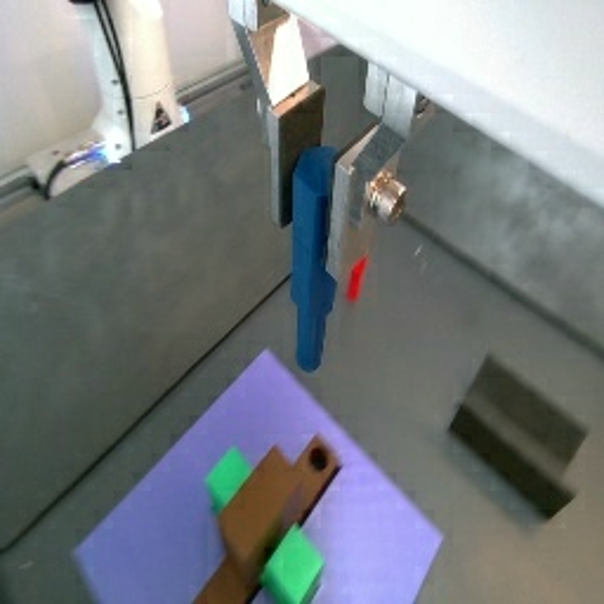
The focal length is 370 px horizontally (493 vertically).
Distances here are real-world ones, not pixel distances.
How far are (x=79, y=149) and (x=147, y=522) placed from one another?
0.520m

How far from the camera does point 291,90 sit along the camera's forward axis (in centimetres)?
13.5

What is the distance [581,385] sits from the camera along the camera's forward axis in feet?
1.595

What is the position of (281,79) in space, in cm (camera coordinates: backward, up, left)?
(-12.9, 5.9, 0.5)

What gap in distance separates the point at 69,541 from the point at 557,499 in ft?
1.629

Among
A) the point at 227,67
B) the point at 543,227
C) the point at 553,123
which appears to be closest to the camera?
the point at 553,123

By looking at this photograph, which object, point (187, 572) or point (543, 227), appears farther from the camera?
point (543, 227)

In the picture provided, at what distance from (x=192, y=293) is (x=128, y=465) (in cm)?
16.8

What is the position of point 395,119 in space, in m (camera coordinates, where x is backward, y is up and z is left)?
(-0.099, 0.038, -0.027)

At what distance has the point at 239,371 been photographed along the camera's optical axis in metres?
0.479

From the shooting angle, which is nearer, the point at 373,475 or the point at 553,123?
the point at 553,123

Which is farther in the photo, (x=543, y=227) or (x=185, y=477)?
(x=543, y=227)

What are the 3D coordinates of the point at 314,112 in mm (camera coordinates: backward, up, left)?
(-141, 55, -8)

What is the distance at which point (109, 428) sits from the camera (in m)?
0.413

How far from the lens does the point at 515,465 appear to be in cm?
39.6

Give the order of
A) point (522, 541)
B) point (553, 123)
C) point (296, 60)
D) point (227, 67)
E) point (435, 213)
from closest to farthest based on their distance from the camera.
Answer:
point (553, 123)
point (296, 60)
point (522, 541)
point (435, 213)
point (227, 67)

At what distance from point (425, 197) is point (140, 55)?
0.479 m

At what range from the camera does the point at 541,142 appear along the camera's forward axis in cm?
6.3

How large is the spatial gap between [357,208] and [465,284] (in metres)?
0.522

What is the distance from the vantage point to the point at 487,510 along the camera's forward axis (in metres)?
0.398

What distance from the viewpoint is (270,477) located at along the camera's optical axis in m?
0.273

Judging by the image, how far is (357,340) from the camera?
512mm

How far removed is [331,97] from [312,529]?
484mm
